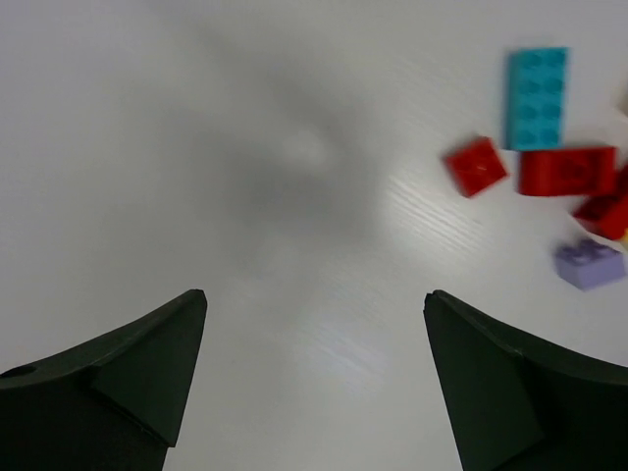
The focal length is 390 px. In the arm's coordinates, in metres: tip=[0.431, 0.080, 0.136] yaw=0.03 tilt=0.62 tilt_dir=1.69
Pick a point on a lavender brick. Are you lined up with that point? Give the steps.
Lavender brick: at (589, 263)
Going straight down, the gripper lands at: (327, 221)
Error right in the image ≈ 0.183 m
Error up in the image ≈ -0.023 m
Image right, in the arm's axes = (cos(yaw), sin(yaw)) = (cos(0.03), sin(0.03)) = (1.000, 0.030)
Image up, in the arm's axes = (-sin(yaw), cos(yaw)) = (-0.030, 1.000)
Move = error right × image right + error up × image up = 0.183 × (1.000, 0.030) + (-0.023) × (-0.030, 1.000) = (0.184, -0.018) m
New position = tip + move = (0.431, 0.080) + (0.184, -0.018) = (0.615, 0.062) m
Length of the move = √(0.184² + (-0.018)²) = 0.185 m
Lined up (within 0.02 m)? 0.185 ≥ 0.02, so no
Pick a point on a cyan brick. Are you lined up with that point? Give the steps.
Cyan brick: at (537, 96)
Going straight down, the gripper lands at: (327, 221)
Error right in the image ≈ 0.138 m
Error up in the image ≈ 0.088 m
Image right, in the arm's axes = (cos(yaw), sin(yaw)) = (cos(0.03), sin(0.03)) = (1.000, 0.030)
Image up, in the arm's axes = (-sin(yaw), cos(yaw)) = (-0.030, 1.000)
Move = error right × image right + error up × image up = 0.138 × (1.000, 0.030) + 0.088 × (-0.030, 1.000) = (0.135, 0.092) m
New position = tip + move = (0.431, 0.080) + (0.135, 0.092) = (0.566, 0.172) m
Length of the move = √(0.135² + 0.092²) = 0.163 m
Lined up (within 0.02 m)? 0.163 ≥ 0.02, so no
